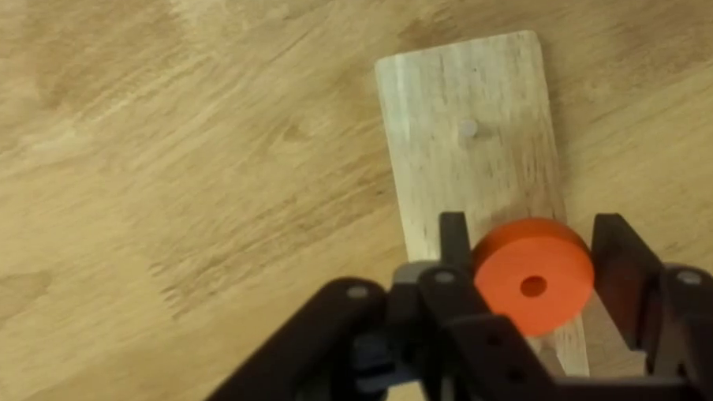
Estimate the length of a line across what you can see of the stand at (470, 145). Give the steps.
True size ~ 5.3 cm
Edge pixels: (390, 160), (554, 131)
Size in the image = sqrt((554 - 390)**2 + (160 - 131)**2) = 167 px
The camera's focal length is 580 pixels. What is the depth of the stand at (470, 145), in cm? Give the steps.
Depth = focal length * true size / size in the image = 580 * 5.3 / 167 = 18.4 cm
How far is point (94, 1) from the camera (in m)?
0.20
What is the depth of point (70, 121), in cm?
20.5
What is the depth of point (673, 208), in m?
0.20
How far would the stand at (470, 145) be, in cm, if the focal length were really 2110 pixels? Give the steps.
Depth = focal length * true size / size in the image = 2110 * 5.3 / 167 = 67.0 cm
